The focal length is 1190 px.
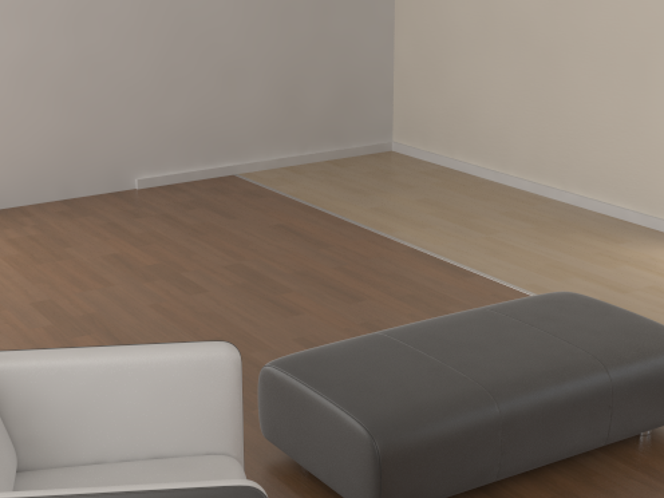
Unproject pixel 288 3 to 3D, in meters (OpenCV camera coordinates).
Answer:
(-0.27, -1.52, 7.34)

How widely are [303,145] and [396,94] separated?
0.76 m

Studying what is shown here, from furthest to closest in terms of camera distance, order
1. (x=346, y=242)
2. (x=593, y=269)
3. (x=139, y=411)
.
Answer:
(x=346, y=242), (x=593, y=269), (x=139, y=411)

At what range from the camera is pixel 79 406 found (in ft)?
9.48

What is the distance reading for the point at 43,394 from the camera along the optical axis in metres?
2.87

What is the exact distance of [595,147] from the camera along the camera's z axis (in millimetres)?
6521

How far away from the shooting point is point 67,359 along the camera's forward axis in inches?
112

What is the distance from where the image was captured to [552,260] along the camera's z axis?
5.74 metres

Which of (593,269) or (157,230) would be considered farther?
(157,230)

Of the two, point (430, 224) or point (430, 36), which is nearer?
point (430, 224)

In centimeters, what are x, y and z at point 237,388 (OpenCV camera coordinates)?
(-24, 35, 295)

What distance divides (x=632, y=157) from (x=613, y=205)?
30 cm

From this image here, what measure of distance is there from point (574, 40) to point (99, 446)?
4.36 metres

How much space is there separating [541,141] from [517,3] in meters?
0.80

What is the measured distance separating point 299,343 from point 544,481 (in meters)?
1.35

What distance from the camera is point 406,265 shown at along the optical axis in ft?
18.6

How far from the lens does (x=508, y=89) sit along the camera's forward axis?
7.02 metres

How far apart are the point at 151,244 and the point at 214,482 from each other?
382cm

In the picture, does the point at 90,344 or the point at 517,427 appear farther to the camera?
the point at 90,344

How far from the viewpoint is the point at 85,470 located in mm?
2895

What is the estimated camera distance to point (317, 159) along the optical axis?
7.73m

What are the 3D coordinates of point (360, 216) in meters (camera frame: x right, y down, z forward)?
(0.15, -0.18, 6.48)

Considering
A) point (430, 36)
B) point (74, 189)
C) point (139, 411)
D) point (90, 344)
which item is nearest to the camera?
point (139, 411)
